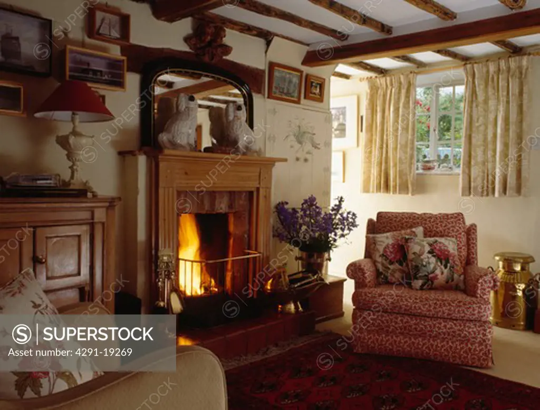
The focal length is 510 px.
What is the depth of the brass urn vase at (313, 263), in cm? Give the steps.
Edge pixels: (295, 258), (331, 258)
True span ≈ 28.8 cm
Apparent span = 331 − 295 = 36 px
Depth = focal length × true span ÷ apparent span = 510 × 28.8 ÷ 36 = 408.0 cm
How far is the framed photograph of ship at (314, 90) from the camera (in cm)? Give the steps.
Edge pixels: (314, 75), (314, 101)
True span ≈ 23.6 cm
Apparent span = 101 − 75 = 26 px
Depth = focal length × true span ÷ apparent span = 510 × 23.6 ÷ 26 = 462.9 cm
